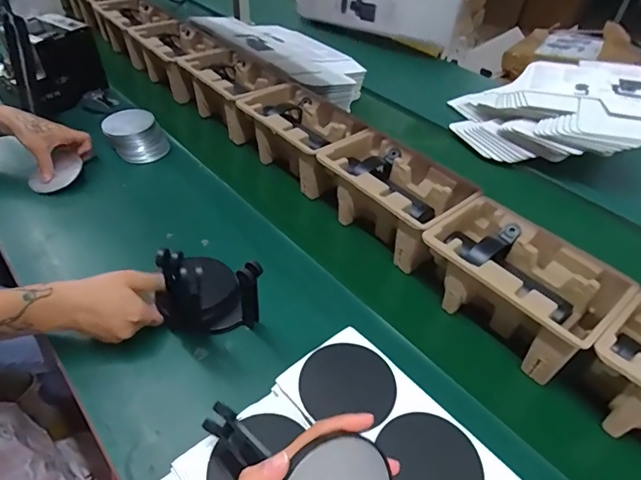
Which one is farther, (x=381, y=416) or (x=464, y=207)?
(x=464, y=207)

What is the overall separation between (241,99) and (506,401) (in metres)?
0.664

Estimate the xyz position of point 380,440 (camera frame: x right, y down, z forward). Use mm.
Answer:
(54, 181, 399)

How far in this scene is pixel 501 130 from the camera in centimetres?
94.5

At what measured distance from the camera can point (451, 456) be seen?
396mm

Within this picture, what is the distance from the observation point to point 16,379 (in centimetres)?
112.3

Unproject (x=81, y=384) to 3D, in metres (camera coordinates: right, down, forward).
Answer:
(-0.281, 0.170, 0.519)

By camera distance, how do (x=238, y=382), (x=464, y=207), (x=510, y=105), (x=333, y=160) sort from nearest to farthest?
(x=238, y=382) < (x=464, y=207) < (x=333, y=160) < (x=510, y=105)

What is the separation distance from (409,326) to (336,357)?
25.9cm

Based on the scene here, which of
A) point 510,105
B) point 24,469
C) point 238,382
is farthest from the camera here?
point 510,105

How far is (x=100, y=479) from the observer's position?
3.300ft

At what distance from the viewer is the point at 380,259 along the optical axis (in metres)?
0.686

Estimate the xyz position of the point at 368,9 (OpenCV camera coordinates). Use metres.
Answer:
(0.151, -0.720, 1.385)

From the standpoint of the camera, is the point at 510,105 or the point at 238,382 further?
the point at 510,105

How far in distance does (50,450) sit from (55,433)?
318 millimetres

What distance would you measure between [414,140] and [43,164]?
1.239m

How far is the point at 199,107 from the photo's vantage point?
96.9 centimetres

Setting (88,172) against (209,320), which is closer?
(209,320)

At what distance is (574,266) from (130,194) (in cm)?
69.6

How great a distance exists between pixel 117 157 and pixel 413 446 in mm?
720

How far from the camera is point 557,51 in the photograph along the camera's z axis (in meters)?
2.325

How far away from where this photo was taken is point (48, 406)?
3.905 feet

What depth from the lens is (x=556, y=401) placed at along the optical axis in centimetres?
55.8
